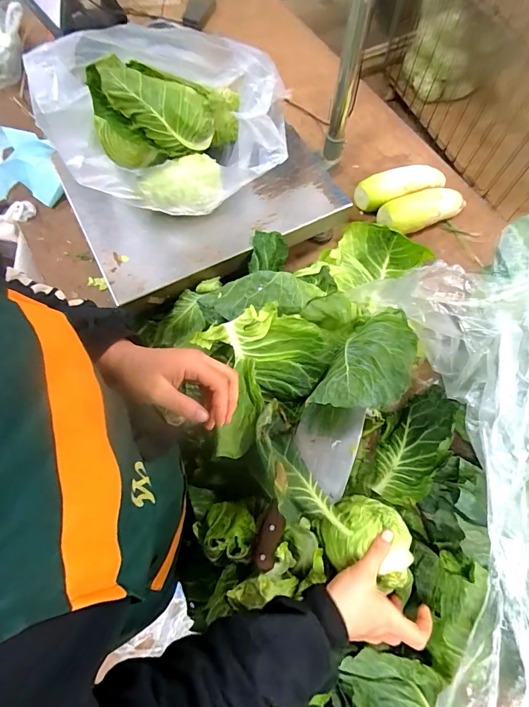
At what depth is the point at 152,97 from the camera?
0.602 metres

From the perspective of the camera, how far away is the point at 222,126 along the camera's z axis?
2.417 feet

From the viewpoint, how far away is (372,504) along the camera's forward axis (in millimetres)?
541

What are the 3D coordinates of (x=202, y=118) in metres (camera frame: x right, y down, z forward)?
(-0.104, -0.399, 0.640)

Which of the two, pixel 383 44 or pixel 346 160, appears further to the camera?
pixel 383 44

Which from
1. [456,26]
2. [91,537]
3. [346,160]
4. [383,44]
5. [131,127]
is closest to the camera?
[91,537]

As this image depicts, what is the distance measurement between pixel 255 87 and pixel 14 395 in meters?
0.596

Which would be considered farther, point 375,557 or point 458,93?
point 458,93

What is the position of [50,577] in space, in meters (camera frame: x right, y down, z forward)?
(-0.127, 0.133, 0.236)

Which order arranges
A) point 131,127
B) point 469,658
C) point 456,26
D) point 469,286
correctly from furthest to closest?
point 456,26
point 131,127
point 469,286
point 469,658

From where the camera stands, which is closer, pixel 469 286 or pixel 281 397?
pixel 469 286

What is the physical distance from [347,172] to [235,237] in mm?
432

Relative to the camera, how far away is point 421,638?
0.440 metres

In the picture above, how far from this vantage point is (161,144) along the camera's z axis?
0.645 m

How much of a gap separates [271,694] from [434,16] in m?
2.258

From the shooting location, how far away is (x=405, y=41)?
5.770ft

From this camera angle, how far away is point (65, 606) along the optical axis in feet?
0.779

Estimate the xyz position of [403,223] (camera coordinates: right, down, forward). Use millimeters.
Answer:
(299, -279, 802)

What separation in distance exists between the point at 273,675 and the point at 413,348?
0.451 metres

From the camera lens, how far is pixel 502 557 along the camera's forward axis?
45.5 centimetres

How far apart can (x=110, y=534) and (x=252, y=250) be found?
537mm

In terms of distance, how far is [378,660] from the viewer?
478 millimetres

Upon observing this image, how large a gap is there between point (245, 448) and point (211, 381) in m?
0.214
